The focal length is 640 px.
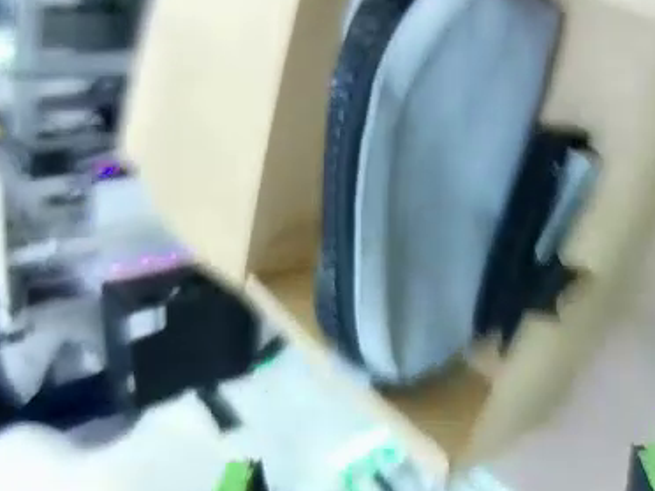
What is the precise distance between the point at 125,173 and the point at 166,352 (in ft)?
2.141

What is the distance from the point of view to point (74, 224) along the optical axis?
2.151 m

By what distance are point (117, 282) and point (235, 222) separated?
74.90 inches

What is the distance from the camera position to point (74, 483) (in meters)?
0.442

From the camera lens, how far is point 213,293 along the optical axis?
2221 millimetres

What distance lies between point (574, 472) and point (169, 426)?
13.36 inches

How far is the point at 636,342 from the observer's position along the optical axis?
0.287m

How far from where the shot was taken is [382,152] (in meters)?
0.271

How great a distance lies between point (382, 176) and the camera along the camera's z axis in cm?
27.5

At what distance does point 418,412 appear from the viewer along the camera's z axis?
1.051 ft

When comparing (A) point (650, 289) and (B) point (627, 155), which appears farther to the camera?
(A) point (650, 289)

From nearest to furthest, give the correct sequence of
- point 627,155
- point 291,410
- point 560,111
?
point 627,155, point 560,111, point 291,410

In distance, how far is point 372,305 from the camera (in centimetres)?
28.9

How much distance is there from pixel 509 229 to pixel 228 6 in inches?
8.11

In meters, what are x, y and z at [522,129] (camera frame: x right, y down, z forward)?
(0.093, -0.058, 0.298)

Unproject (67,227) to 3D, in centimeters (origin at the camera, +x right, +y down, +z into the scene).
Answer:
(-90.9, -7.5, 212.6)

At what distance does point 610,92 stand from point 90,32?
2.598 metres

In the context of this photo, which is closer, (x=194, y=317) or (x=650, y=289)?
(x=650, y=289)

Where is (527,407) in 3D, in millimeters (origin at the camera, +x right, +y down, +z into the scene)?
(95, 77, 288)

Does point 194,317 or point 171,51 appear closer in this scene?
point 171,51

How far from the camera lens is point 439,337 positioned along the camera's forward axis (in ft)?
1.048

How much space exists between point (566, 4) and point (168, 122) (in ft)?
0.905

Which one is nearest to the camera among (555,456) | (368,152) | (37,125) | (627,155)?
(627,155)
